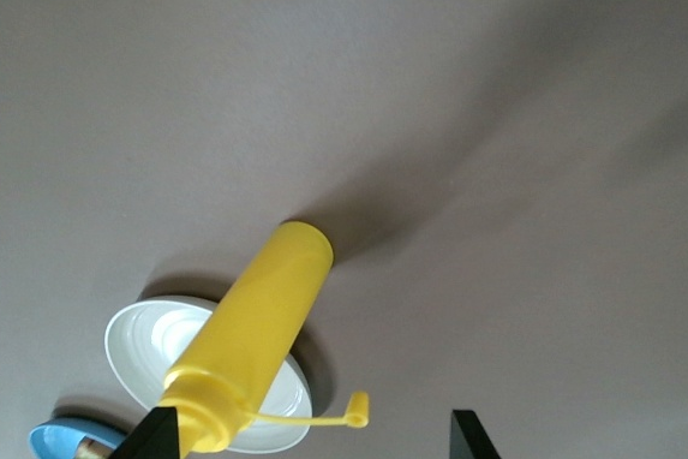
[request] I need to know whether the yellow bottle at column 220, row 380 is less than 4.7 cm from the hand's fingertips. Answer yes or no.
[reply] no
